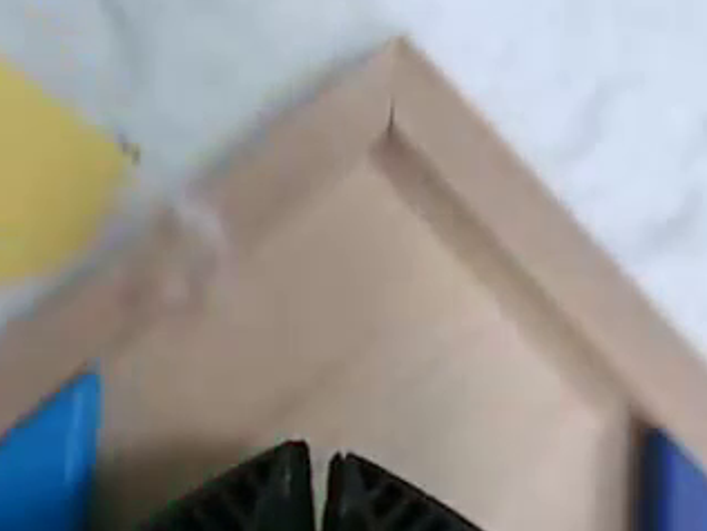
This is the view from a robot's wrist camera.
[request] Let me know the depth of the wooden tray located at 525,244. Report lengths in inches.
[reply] About 5.7 in
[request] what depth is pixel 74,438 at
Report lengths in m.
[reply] About 0.135 m
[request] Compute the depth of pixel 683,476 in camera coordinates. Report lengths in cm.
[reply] About 13.5 cm
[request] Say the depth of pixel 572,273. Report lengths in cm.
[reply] About 14.3 cm
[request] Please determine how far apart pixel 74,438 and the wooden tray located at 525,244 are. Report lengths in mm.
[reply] About 68 mm
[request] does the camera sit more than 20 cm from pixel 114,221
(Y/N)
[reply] N
